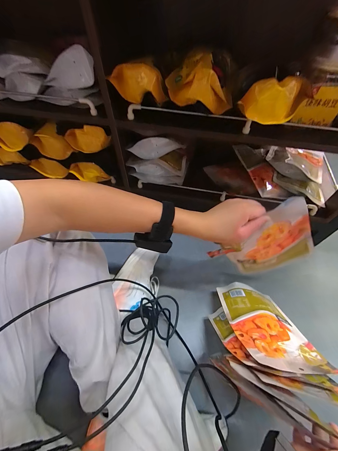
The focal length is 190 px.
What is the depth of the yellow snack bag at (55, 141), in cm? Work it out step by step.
Opposite edges: (38, 129), (67, 158)
Actual span ~ 10.9 cm
Span in pixels = sqrt((67 - 38)**2 + (158 - 129)**2) = 41 px
Distance from the camera = focal length * actual span / span in pixels = 190 * 10.9 / 41 = 50.5 cm
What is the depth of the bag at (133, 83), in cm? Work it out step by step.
Opposite edges: (108, 80), (162, 80)
Actual span ~ 10.4 cm
Span in pixels = 162 - 108 = 54 px
Distance from the camera = focal length * actual span / span in pixels = 190 * 10.4 / 54 = 36.6 cm
